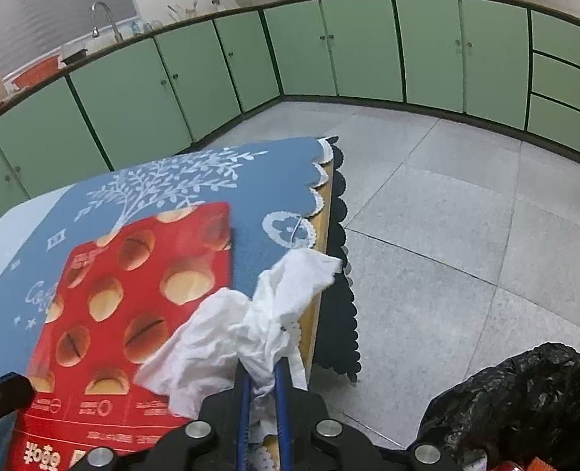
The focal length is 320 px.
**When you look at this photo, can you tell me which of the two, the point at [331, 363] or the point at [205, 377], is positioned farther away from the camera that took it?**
The point at [331, 363]

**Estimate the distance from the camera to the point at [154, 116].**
About 1.510 m

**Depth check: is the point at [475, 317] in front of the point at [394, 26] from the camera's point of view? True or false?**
True

